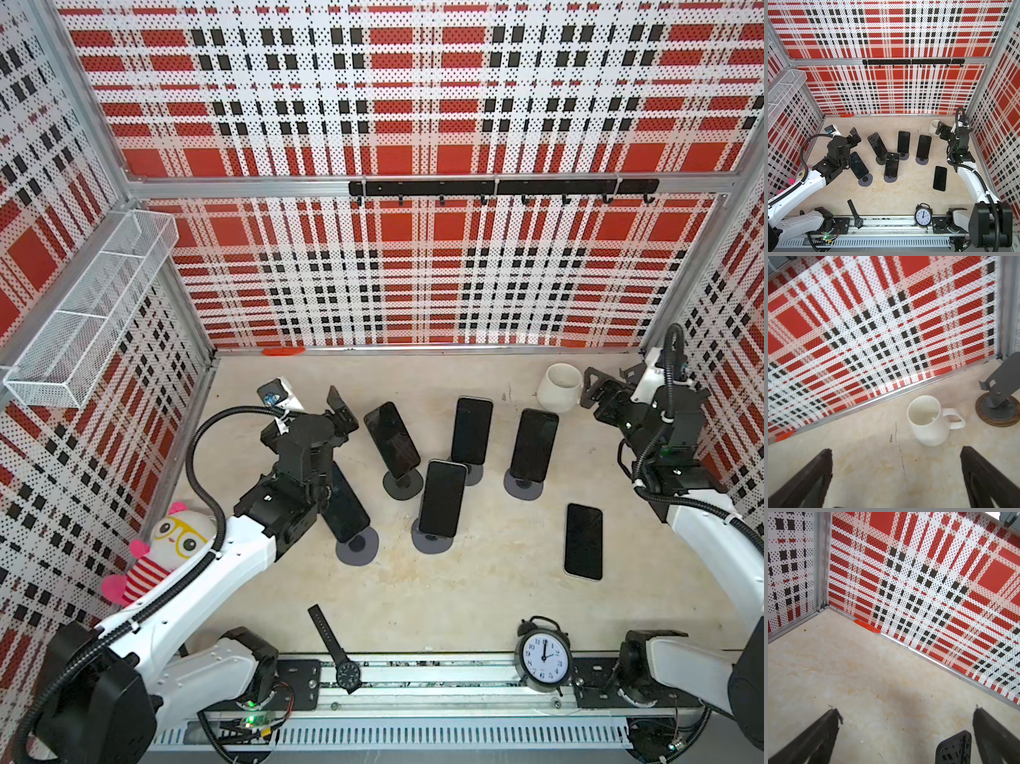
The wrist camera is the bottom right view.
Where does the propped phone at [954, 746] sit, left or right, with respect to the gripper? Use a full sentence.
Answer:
In this image, the propped phone at [954, 746] sits on the gripper's right.
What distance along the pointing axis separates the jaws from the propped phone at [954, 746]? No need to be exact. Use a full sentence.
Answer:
The propped phone at [954, 746] lies ahead of the gripper tips, along the gripper axis, by 5 centimetres.
